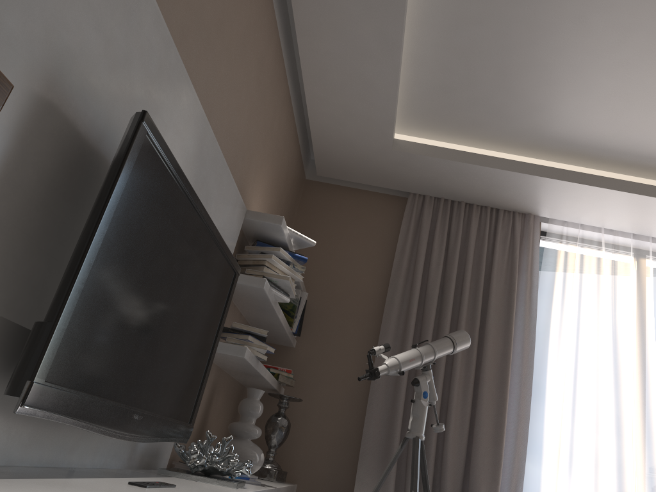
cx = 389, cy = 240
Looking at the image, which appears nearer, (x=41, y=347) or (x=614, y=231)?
(x=41, y=347)

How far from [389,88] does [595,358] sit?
7.48 ft

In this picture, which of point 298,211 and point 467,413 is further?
point 298,211

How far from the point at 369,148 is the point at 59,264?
2.61 metres

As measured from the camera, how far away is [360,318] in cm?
394

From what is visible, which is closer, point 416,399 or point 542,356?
point 416,399

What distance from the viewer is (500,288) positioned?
3.94m

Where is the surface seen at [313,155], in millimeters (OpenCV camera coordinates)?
(-591, -653, 4361)

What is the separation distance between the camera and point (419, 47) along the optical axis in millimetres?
3077

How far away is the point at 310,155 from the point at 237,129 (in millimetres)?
1813

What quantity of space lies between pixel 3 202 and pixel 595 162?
3434mm

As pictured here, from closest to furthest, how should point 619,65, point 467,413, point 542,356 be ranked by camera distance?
point 619,65
point 467,413
point 542,356

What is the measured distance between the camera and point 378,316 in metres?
3.95

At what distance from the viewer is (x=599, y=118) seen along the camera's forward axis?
3349 mm

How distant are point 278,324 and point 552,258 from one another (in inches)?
80.6

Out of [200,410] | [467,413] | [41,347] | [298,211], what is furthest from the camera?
[298,211]

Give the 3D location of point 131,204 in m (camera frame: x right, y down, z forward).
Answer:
(-0.61, -0.09, 1.33)

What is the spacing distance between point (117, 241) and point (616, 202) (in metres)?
3.35

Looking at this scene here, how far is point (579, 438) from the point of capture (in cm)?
363

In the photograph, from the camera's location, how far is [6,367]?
1204 millimetres

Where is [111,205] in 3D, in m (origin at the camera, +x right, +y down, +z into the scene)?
(-0.61, -0.08, 1.23)

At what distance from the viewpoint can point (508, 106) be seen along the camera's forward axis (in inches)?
134

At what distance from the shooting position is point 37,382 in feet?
3.56
